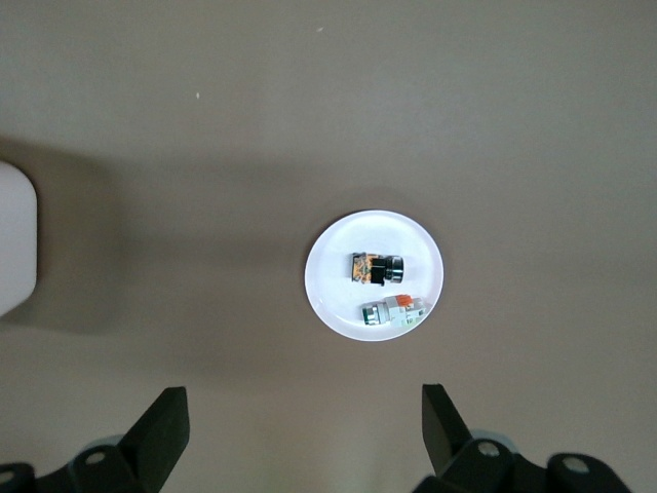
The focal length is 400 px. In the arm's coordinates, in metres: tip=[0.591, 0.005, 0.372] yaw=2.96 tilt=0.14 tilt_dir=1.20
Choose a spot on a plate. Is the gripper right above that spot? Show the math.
Plate: pixel (373, 231)
Spot straight below the gripper: (327, 222)
Error right in the picture ≈ 0.060 m
Error up in the picture ≈ -0.011 m
Picture right, in the arm's axes = (cos(yaw), sin(yaw)) = (cos(2.96), sin(2.96)) = (-0.984, 0.181)
Picture up, in the arm's axes = (-sin(yaw), cos(yaw)) = (-0.181, -0.984)
Move = error right × picture right + error up × picture up = 0.060 × (-0.984, 0.181) + (-0.011) × (-0.181, -0.984) = (-0.057, 0.022) m
New position = tip + move = (0.591, 0.005) + (-0.057, 0.022) = (0.534, 0.027) m
Distance to move = √((-0.057)² + 0.022²) = 0.061 m
Lined up (within 0.02 m)? 0.061 ≥ 0.02, so no
